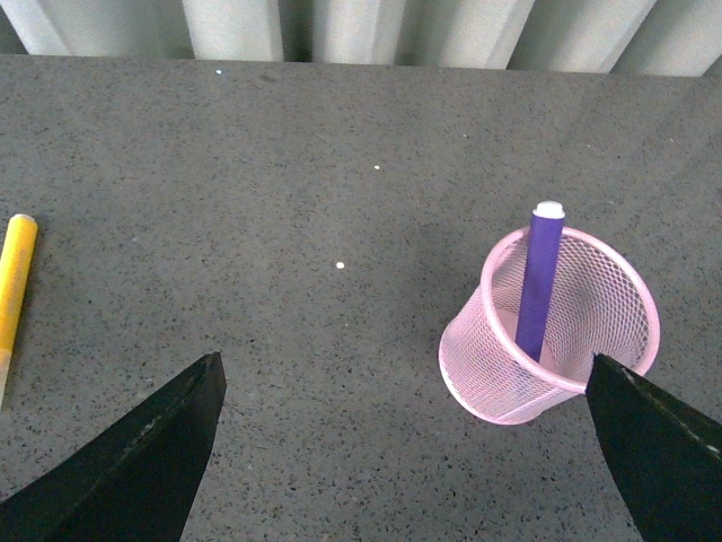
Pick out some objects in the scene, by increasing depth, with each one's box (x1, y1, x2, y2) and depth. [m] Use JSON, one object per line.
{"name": "purple marker", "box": [516, 201, 565, 361], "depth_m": 0.214}
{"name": "pink mesh cup", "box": [439, 228, 660, 425], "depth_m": 0.246}
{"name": "yellow marker", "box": [0, 215, 37, 408], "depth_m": 0.295}
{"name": "white curtain", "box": [0, 0, 722, 76], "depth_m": 0.494}

